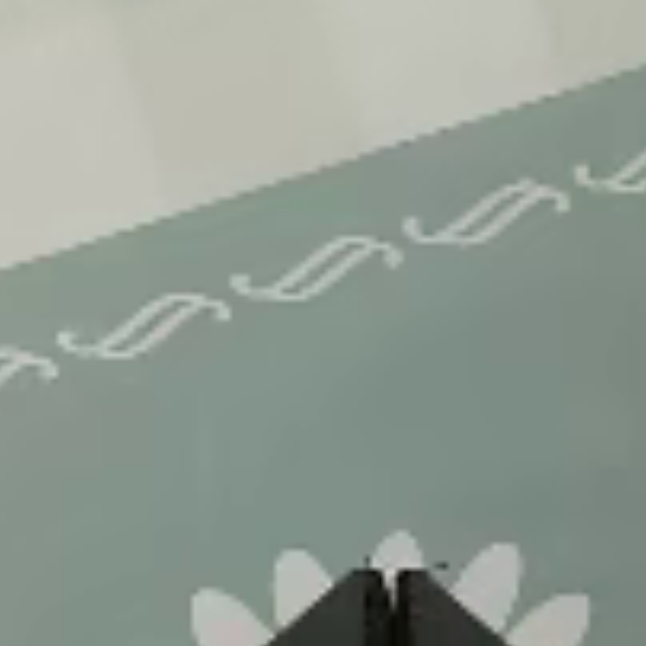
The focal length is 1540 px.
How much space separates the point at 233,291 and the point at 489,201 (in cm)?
5.3

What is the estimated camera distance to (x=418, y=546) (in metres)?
0.314

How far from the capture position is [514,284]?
30.6 centimetres

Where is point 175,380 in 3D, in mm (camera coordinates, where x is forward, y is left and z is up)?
(303, 29, -11)

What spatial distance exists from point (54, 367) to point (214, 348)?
3.1cm

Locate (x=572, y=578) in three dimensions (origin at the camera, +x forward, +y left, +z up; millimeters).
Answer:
(318, -52, -54)

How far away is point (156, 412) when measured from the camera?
0.996 ft

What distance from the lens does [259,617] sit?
0.313 m

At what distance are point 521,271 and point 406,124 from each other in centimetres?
3.7

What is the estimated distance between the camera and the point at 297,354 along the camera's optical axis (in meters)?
0.304

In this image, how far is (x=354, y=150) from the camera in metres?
0.298

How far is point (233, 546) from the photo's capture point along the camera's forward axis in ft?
1.016

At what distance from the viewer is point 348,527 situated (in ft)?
1.021

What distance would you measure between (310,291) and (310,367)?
0.015 metres

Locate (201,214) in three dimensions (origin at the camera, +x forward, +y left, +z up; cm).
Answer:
(29.8, 2.3, 2.1)

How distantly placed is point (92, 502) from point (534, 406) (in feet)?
0.296

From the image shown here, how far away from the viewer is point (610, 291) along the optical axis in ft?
1.009
